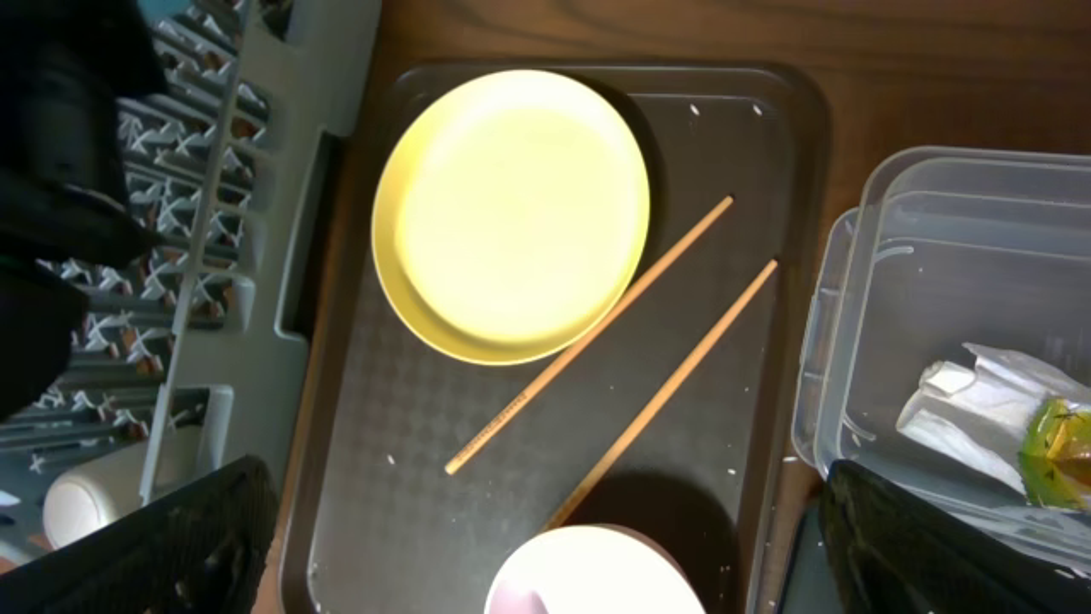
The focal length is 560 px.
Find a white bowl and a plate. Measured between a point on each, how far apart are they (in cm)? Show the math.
White bowl: at (597, 570), depth ≈ 30.8 cm
Plate: at (508, 222), depth ≈ 35.8 cm
Difference across the image ≈ 20.8 cm
Depth difference = 35.8 - 30.8 = 5.0 cm
Total distance = √(difference across the image² + depth difference²) = √(20.8² + 5.0²) = 21.4 cm
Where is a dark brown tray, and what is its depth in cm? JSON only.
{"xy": [406, 531], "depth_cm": 36.3}
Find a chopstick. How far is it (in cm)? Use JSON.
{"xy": [710, 219], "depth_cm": 31.7}
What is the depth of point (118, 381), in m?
0.434
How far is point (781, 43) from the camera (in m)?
0.317
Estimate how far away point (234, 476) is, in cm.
8.5
